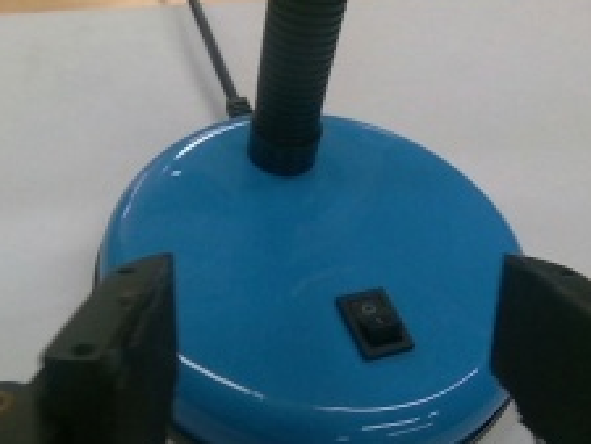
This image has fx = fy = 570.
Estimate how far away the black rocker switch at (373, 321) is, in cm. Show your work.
True span ≈ 1.9 cm
Edge pixels: (358, 294), (391, 353)
Span in the image = sqrt((391 - 358)^2 + (353 - 294)^2) = 68 px
Distance = focal length * true span / span in the image = 570 * 1.9 / 68 = 15.9 cm
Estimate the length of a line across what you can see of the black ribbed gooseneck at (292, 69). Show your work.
True span ≈ 2.0 cm
Edge pixels: (261, 65), (326, 75)
Span in the image = sqrt((326 - 261)^2 + (75 - 65)^2) = 66 px
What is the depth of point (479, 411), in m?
0.153
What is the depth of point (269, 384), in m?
0.145
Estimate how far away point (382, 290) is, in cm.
16.3
